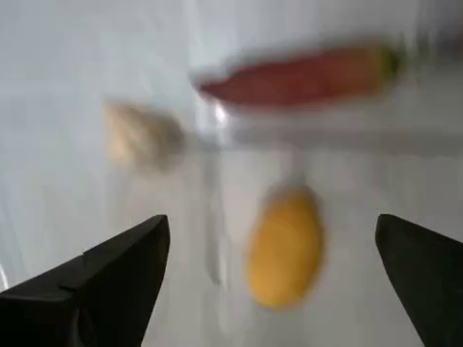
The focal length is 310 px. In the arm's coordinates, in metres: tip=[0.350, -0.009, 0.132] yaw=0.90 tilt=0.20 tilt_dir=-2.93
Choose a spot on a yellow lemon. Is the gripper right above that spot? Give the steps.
Yellow lemon: pixel (286, 245)
Going straight down, the gripper lands at: (286, 162)
Gap right in the image ~ 0.003 m
Gap up in the image ~ -0.049 m
Image right, in the arm's axes = (cos(yaw), sin(yaw)) = (cos(0.90), sin(0.90)) = (0.622, 0.783)
Image up, in the arm's axes = (-sin(yaw), cos(yaw)) = (-0.783, 0.622)
Move = gap right * image right + gap up * image up = 0.003 * (0.622, 0.783) + (-0.049) * (-0.783, 0.622) = (0.040, -0.028) m
New position = tip + move = (0.350, -0.009) + (0.040, -0.028) = (0.390, -0.037) m
Length of the move = sqrt(0.040**2 + (-0.028)**2) = 0.049 m
Lined up (within 0.02 m)? 0.049 >= 0.02, so no
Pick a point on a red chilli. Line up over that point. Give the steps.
Red chilli: pixel (304, 78)
Going straight down, the gripper lands at: (286, 162)
Gap right in the image ~ 0.012 m
Gap up in the image ~ 0.059 m
Image right, in the arm's axes = (cos(yaw), sin(yaw)) = (cos(0.90), sin(0.90)) = (0.622, 0.783)
Image up, in the arm's axes = (-sin(yaw), cos(yaw)) = (-0.783, 0.622)
Move = gap right * image right + gap up * image up = 0.012 * (0.622, 0.783) + 0.059 * (-0.783, 0.622) = (-0.039, 0.046) m
New position = tip + move = (0.350, -0.009) + (-0.039, 0.046) = (0.311, 0.037) m
Length of the move = sqrt((-0.039)**2 + 0.046**2) = 0.060 m
Lined up already (within 0.02 m)? 0.060 >= 0.02, so no
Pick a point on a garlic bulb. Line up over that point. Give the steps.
Garlic bulb: pixel (141, 135)
Going straight down, the gripper lands at: (286, 162)
Gap right in the image ~ -0.119 m
Gap up in the image ~ 0.019 m
Image right, in the arm's axes = (cos(yaw), sin(yaw)) = (cos(0.90), sin(0.90)) = (0.622, 0.783)
Image up, in the arm's axes = (-sin(yaw), cos(yaw)) = (-0.783, 0.622)
Move = gap right * image right + gap up * image up = -0.119 * (0.622, 0.783) + 0.019 * (-0.783, 0.622) = (-0.089, -0.081) m
New position = tip + move = (0.350, -0.009) + (-0.089, -0.081) = (0.261, -0.090) m
Length of the move = sqrt((-0.089)**2 + (-0.081)**2) = 0.120 m
Lined up already (within 0.02 m)? 0.120 >= 0.02, so no
